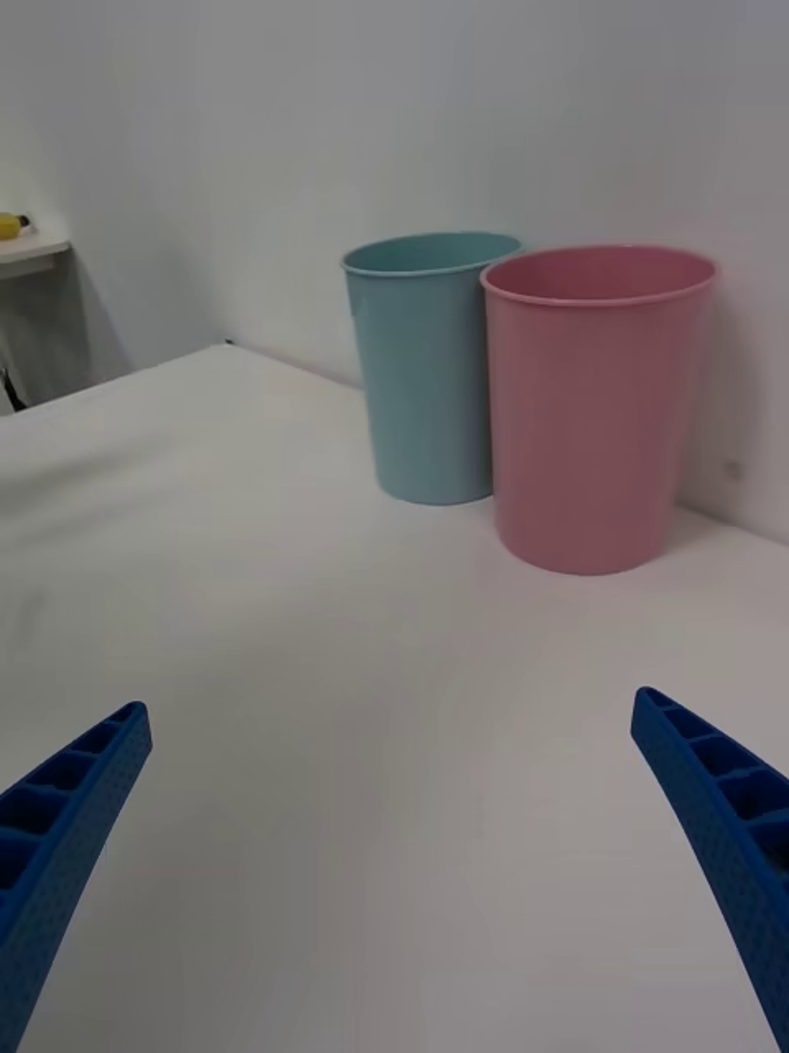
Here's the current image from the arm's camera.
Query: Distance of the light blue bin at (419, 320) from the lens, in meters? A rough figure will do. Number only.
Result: 0.53
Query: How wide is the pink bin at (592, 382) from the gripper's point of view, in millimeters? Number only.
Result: 144
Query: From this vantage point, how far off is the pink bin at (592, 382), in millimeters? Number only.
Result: 434
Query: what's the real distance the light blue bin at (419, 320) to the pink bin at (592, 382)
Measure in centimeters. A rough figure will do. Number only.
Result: 16
